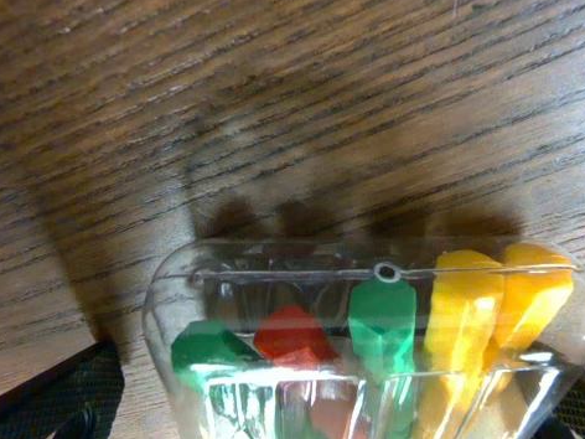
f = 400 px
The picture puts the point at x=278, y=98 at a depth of 0.06 meters.
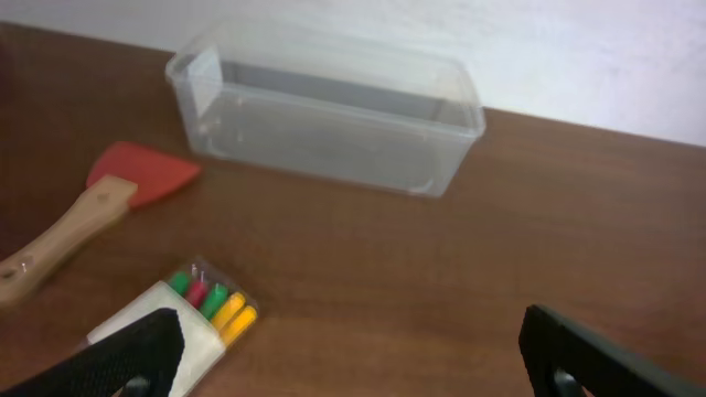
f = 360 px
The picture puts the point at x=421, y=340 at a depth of 0.29 meters.
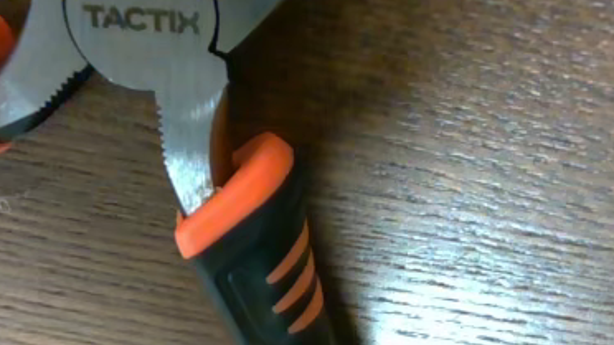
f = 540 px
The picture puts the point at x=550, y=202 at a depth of 0.08 meters.
